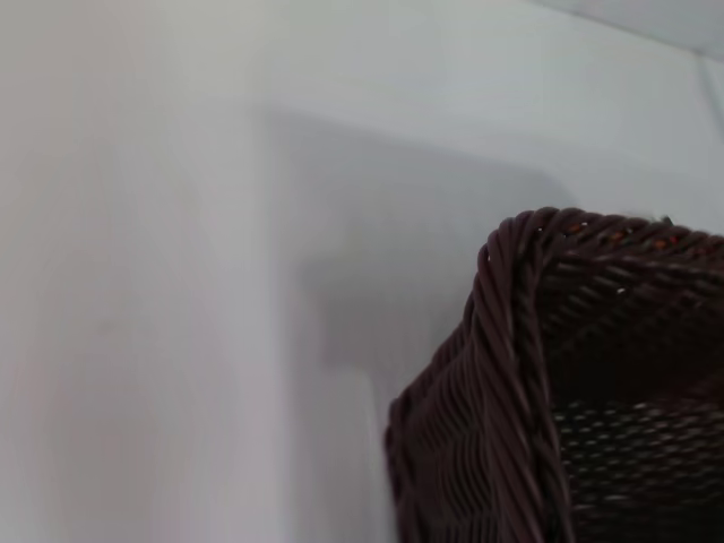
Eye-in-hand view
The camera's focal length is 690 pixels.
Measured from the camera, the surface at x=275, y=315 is 30cm away.
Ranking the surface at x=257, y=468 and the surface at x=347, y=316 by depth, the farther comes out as the surface at x=347, y=316.
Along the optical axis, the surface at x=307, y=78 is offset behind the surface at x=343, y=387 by 5cm.
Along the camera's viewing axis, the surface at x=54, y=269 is 25cm out.
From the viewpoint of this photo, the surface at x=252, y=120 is 33cm away.
